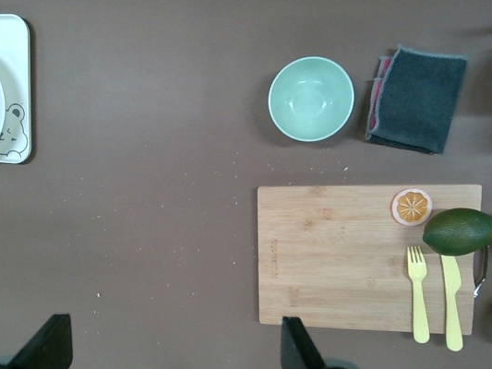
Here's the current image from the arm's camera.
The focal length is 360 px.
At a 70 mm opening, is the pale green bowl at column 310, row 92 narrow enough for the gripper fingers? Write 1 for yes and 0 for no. 0
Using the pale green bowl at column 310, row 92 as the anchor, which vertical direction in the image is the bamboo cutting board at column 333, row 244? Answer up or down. down
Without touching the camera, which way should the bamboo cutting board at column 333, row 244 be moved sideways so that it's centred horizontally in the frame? left
